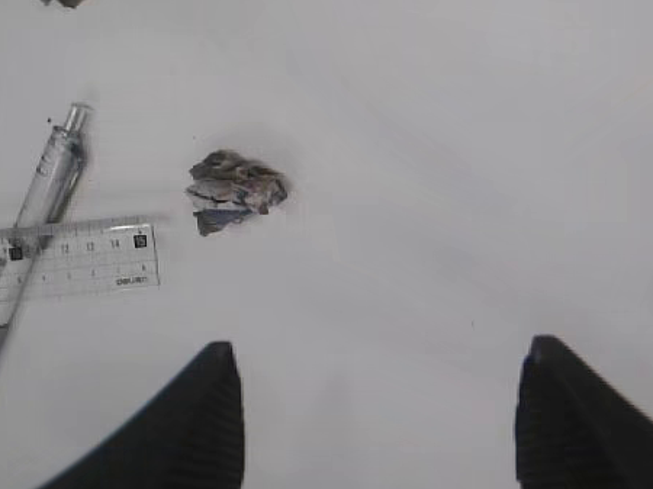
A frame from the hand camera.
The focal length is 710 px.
**Is the gripper to the left of the ruler at pixel [47, 254] in the image?**
No.

**How far does the hand have to reach forward to get level with the ruler at pixel [47, 254]?**
159 mm.

**Measure how far the paper ball at pixel [237, 187] is from the gripper's fingertips.**
167 mm.

